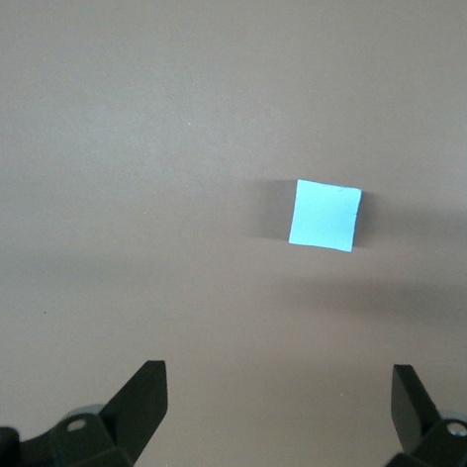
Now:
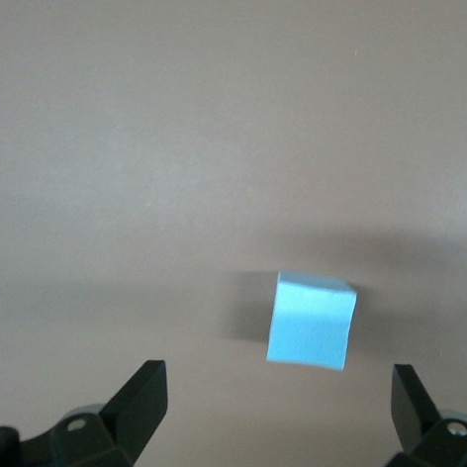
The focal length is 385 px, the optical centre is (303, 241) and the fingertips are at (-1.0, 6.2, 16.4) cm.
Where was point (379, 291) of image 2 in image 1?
[384, 196]
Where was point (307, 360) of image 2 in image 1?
[320, 245]
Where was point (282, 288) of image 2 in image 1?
[300, 189]
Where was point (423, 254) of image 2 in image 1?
[423, 165]
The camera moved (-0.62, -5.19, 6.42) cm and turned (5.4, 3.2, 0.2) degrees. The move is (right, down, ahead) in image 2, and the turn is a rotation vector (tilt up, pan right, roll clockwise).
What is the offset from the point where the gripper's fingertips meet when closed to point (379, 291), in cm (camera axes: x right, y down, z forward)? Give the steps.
In image 1: (384, 196)
Lens distortion: small
With the camera's turn undone = (384, 196) rotated by (-5.4, -3.2, -0.2) degrees = (361, 233)
Parallax in y = 233 - 291 = -58 px
Pixels from centre = 233 - 241 = -8 px
Depth = (focal length × move down - pixels from centre × move ahead) / parallax = (385 × (-5.19) - (-8) × 6.42) / (-58) = (-1998.15 - (-51.36)) / (-58) = -1946.79 / (-58) = 33.6 cm
Right of the camera = (x - centre x) × depth / focal length = (379 - 303) × 33.6 / 385 = 6.6 cm
Down from the camera = (y - centre y) × depth / focal length = (291 - 241) × 33.6 / 385 = 4.4 cm
Offset = (right, down, depth) - fingertips = (6.6, 4.4, 33.6) - (-1.0, 6.2, 16.4) = (7.6, -1.8, 17.2) cm
Would closing now pinch that exact spot? no
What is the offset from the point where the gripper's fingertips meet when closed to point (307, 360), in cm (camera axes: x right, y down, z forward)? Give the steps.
In image 1: (320, 245)
Lens distortion: small
With the camera's turn undone = (320, 245) rotated by (-5.4, -3.2, -0.2) degrees = (299, 281)
Parallax in y = 281 - 360 = -79 px
Pixels from centre = 281 - 241 = 40 px
Depth = (focal length × move down - pixels from centre × move ahead) / parallax = (385 × (-5.19) - 40 × 6.42) / (-79) = (-1998.15 - 256.8) / (-79) = -2254.95 / (-79) = 28.5 cm
Right of the camera = (x - centre x) × depth / focal length = (307 - 303) × 28.5 / 385 = 0.3 cm
Down from the camera = (y - centre y) × depth / focal length = (360 - 241) × 28.5 / 385 = 8.8 cm
Offset = (right, down, depth) - fingertips = (0.3, 8.8, 28.5) - (-1.0, 6.2, 16.4) = (1.3, 2.6, 12.1) cm
Would closing now pinch that exact spot? no
